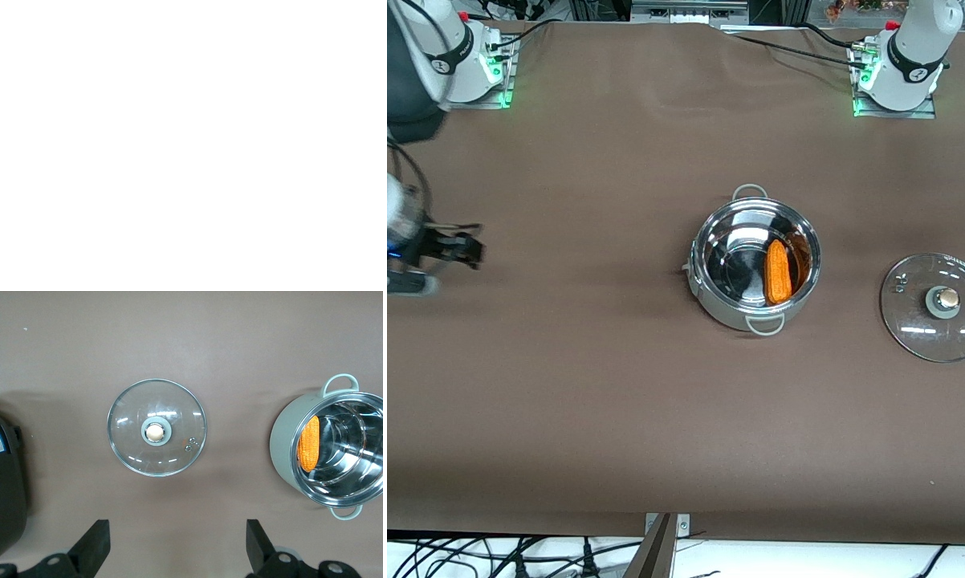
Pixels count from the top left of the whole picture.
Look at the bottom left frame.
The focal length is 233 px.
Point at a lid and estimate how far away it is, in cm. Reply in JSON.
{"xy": [157, 427], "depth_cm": 51.4}
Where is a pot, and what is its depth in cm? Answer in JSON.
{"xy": [287, 448], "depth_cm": 47.2}
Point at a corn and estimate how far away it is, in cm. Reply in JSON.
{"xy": [309, 444], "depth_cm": 50.0}
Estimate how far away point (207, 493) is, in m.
0.597
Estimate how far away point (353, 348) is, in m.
0.549
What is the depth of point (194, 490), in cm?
59.4
